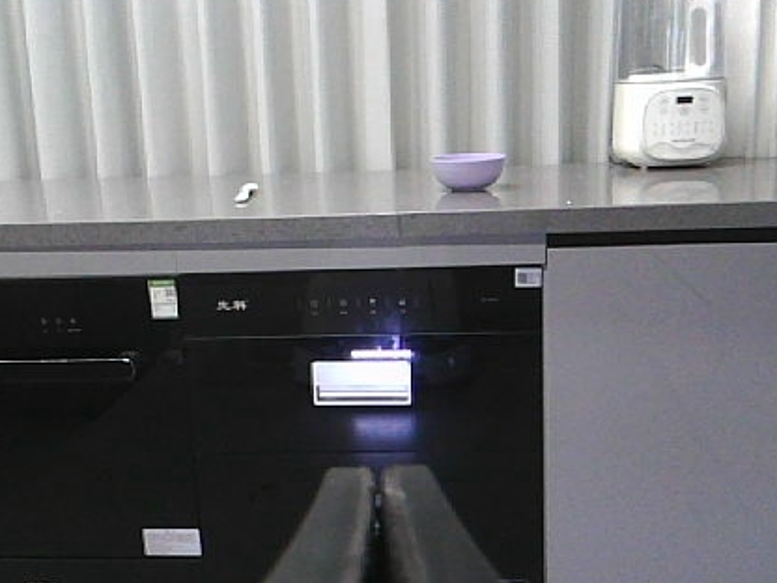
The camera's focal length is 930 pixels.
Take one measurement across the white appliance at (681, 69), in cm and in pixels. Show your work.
True size ≈ 22.2 cm
Opposite edges: (617, 69), (723, 69)
Size in the image = 723 − 617 = 106 px
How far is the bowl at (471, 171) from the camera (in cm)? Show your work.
True size ≈ 11.6 cm
Opposite edges: (434, 171), (501, 171)
Size in the image = 501 − 434 = 67 px
Distance = focal length × true size / size in the image = 930 × 11.6 / 67 = 161.0 cm
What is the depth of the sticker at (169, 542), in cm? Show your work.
True size ≈ 9.9 cm
Opposite edges: (144, 542), (200, 542)
Size in the image = 200 − 144 = 56 px
Distance = focal length × true size / size in the image = 930 × 9.9 / 56 = 164.4 cm
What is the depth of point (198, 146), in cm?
211.2
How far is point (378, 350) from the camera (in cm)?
150.6
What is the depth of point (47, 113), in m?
2.12
